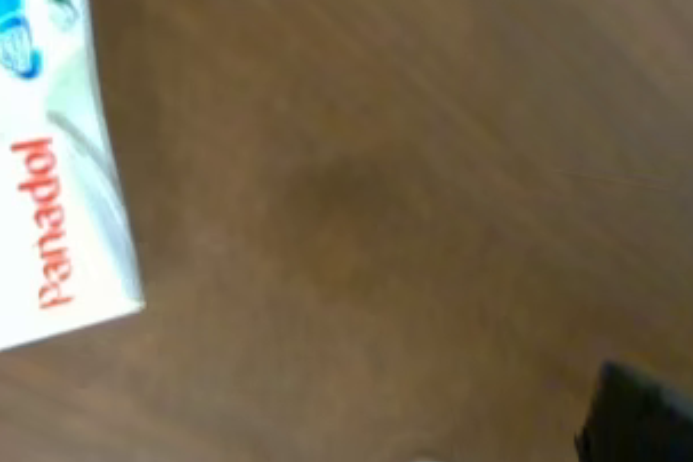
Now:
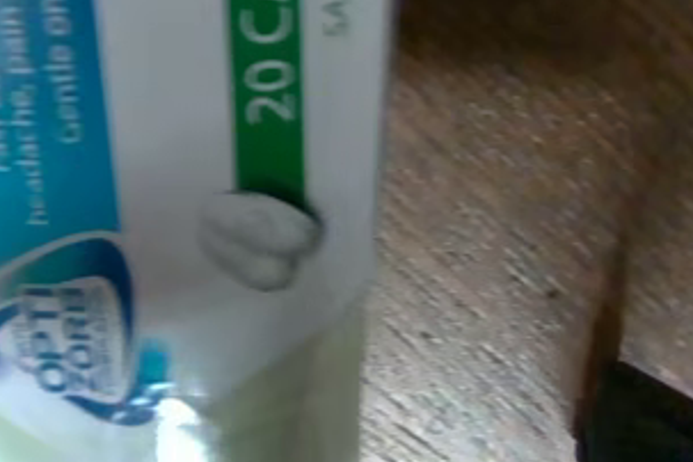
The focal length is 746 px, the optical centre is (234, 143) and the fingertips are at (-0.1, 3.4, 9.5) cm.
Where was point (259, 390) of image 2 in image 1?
[69, 67]
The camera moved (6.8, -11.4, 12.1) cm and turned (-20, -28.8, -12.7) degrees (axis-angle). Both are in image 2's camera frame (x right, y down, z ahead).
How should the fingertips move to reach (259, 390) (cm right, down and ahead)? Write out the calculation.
Same point in image 1: (69, 67)
Lens distortion: small
With the camera's turn undone = (69, 67) rotated by (20, 28.8, 12.7) degrees = (514, -222)
Shift in y = -222 - 390 = -612 px
Pixels from centre = -222 - 143 = -365 px
Depth = (focal length · move down - pixels from centre · move ahead) / shift = (746 · (-11.4) - (-365) · 12.1) / (-612) = (-8504.4 - (-4416.5)) / (-612) = -4087.9 / (-612) = 6.7 cm
Right of the camera = (x - centre x) · depth / focal length = (259 - 234) · 6.7 / 746 = 0.2 cm
Down from the camera = (y - centre y) · depth / focal length = (390 - 143) · 6.7 / 746 = 2.2 cm
Offset = (right, down, depth) - fingertips = (0.2, 2.2, 6.7) - (-0.1, 3.4, 9.5) = (0.3, -1.2, -2.8) cm
If I closed now, would that point be between the fingertips? no
